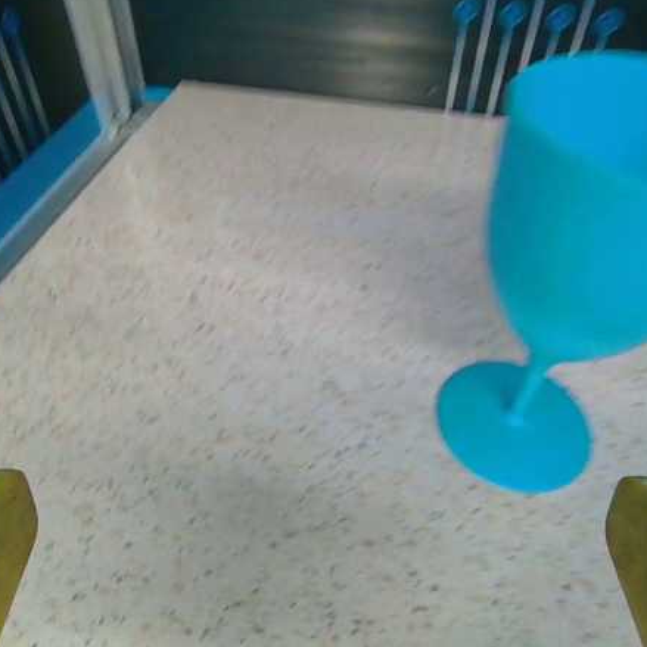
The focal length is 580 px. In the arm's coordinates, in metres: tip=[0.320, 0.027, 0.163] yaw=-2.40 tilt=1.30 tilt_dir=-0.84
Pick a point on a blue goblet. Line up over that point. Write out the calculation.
Blue goblet: pixel (640, 182)
Where the gripper would land: below the picture
Gap right in the picture ≈ 0.079 m
Gap up in the picture ≈ 0.079 m
Picture right, in the arm's axes = (cos(yaw), sin(yaw)) = (cos(-2.40), sin(-2.40)) = (-0.737, -0.675)
Picture up, in the arm's axes = (-sin(yaw), cos(yaw)) = (0.675, -0.737)
Move = gap right × picture right + gap up × picture up = 0.079 × (-0.737, -0.675) + 0.079 × (0.675, -0.737) = (-0.005, -0.112) m
Target = tip + move = (0.320, 0.027) + (-0.005, -0.112) = (0.315, -0.085) m
Distance to move = √((-0.005)² + (-0.112)²) = 0.112 m
Already lined up (within 0.02 m)? 0.112 ≥ 0.02, so no
